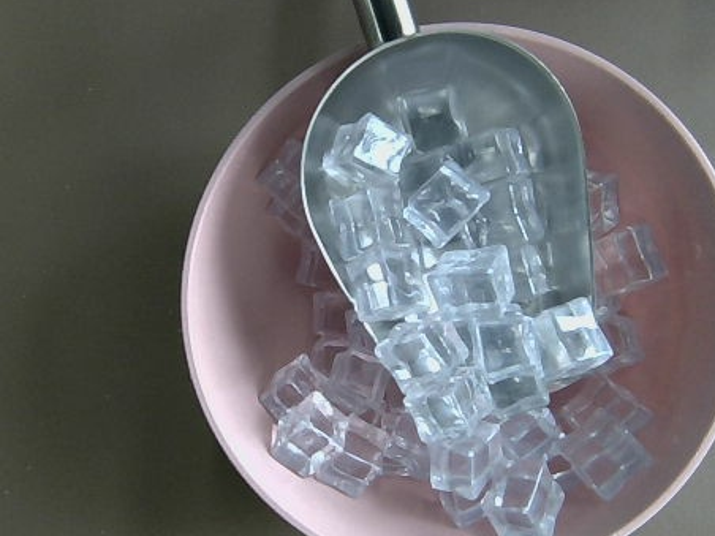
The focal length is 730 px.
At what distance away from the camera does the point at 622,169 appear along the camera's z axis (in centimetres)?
30.4

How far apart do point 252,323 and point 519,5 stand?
207 mm

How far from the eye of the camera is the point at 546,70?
0.251 m

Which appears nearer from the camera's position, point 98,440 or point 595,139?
point 595,139

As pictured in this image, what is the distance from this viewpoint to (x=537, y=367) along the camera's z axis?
26.3cm

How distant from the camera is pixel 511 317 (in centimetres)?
26.2

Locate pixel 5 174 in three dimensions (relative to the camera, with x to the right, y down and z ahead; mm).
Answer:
(-182, -48, 372)

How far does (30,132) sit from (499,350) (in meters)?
0.265

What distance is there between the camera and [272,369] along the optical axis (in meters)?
0.325

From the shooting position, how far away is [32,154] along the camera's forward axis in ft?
1.222

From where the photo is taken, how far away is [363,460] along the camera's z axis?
29.6cm

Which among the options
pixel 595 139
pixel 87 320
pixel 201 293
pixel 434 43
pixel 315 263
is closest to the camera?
pixel 434 43

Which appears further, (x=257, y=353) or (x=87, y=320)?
(x=87, y=320)

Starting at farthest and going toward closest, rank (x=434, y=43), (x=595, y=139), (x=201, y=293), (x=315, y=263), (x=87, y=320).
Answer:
(x=87, y=320) > (x=315, y=263) > (x=595, y=139) > (x=201, y=293) > (x=434, y=43)

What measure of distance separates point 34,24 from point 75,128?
0.060 m

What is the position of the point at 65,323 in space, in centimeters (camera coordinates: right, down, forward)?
(-14.9, 2.8, 36.4)

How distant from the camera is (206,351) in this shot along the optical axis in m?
0.275

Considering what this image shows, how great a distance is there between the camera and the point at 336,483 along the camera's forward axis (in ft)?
0.976

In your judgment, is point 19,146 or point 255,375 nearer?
point 255,375

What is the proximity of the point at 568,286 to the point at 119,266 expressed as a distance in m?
0.219

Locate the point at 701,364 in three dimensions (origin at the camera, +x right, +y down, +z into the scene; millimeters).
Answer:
(128, 36, 278)

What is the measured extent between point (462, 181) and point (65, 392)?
0.229 metres

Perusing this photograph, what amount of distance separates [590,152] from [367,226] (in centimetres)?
10.5
